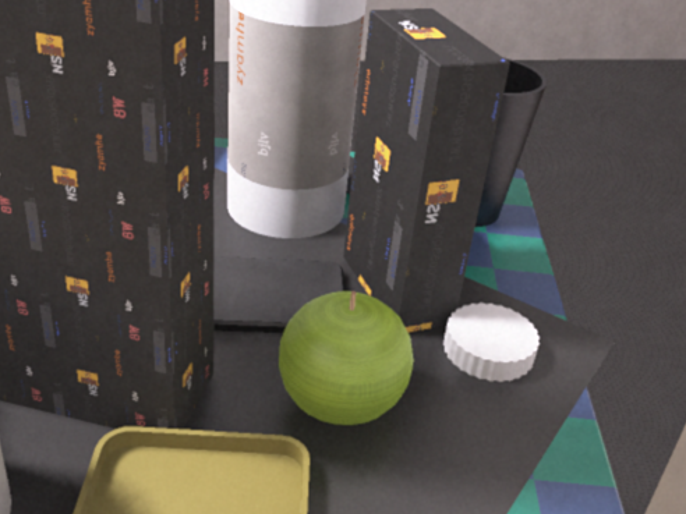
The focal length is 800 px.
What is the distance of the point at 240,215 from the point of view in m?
0.581

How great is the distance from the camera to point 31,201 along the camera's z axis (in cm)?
34.6

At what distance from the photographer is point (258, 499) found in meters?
0.383

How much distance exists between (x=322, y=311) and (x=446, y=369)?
0.106 metres

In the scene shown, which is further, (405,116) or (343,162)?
(343,162)

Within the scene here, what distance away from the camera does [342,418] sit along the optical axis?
1.331 ft

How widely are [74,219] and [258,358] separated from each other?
15.8cm

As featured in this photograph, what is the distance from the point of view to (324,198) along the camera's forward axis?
56.9 cm

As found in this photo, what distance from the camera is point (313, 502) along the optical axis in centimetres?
38.8

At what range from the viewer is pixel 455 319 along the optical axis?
49.1 cm

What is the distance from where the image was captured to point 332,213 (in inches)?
23.02

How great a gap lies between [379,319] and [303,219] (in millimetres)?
180

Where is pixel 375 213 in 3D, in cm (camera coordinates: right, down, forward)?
(2.0, -2.7, 49.9)

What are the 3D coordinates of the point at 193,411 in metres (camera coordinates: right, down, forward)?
(-0.080, 0.082, 0.430)

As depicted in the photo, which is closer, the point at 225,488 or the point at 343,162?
the point at 225,488

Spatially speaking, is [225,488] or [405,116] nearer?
[225,488]

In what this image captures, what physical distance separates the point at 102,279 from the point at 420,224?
0.179 metres
